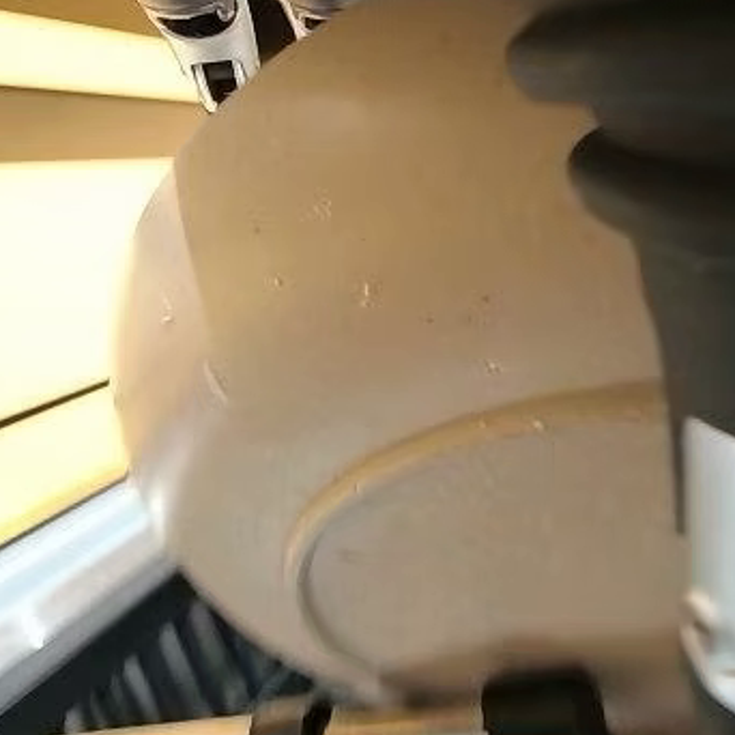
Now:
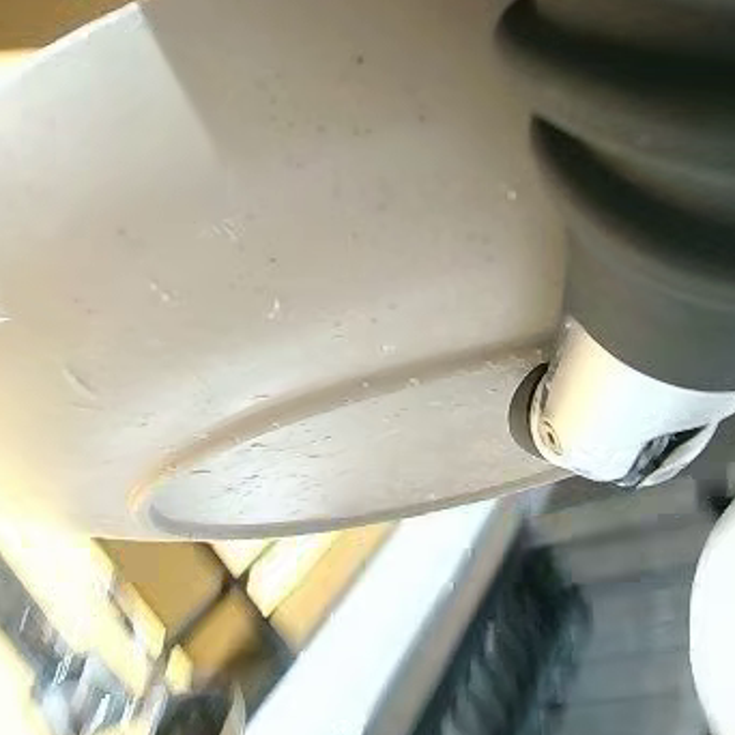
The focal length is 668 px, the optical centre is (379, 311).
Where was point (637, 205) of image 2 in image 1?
on the gripper
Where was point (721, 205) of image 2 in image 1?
on the gripper
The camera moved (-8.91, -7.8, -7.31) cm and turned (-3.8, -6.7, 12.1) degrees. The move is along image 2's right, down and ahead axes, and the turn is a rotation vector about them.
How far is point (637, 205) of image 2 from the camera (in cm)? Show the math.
Match in image 1: it moves with the camera, so can't triangulate
Estimated depth ≈ 7.1 cm
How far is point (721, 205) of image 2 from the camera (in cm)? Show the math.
Match in image 1: it moves with the camera, so can't triangulate
Estimated depth ≈ 6.7 cm
